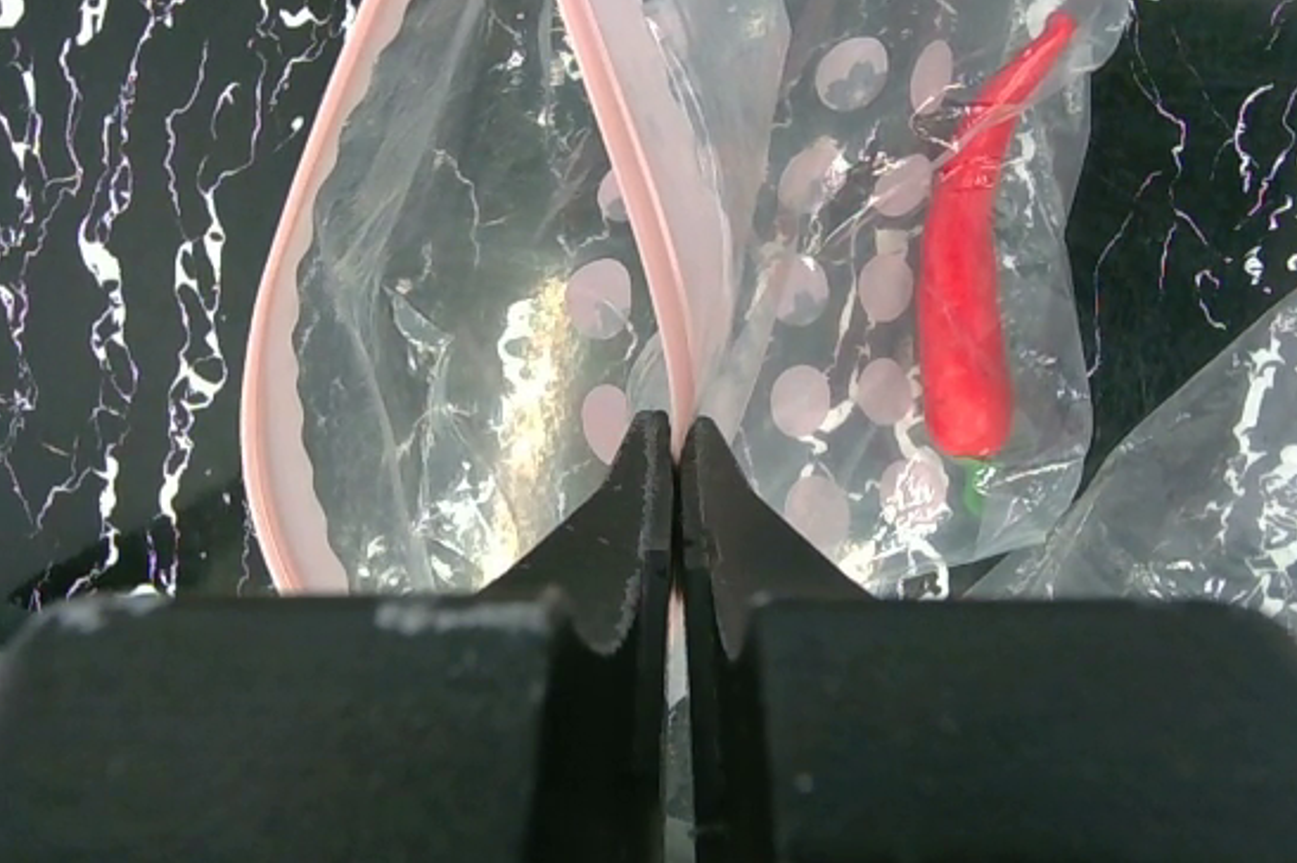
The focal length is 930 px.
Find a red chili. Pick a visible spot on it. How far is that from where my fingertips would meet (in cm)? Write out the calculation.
Where the fingertips would meet: at (676, 434), depth ≈ 14.9 cm
Red chili: at (966, 375), depth ≈ 34.5 cm
Ahead = object depth - fingertip depth = 34.5 - 14.9 = 19.6 cm
Right of the fingertips ≈ 10.5 cm
Down from the fingertips ≈ 0.4 cm
Straight-line distance = √(ahead² + right² + down²) = √(19.6² + 10.5² + 0.4²) = 22.2 cm
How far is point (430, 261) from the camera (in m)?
0.405
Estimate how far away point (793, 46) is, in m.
0.364
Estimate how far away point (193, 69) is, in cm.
42.8
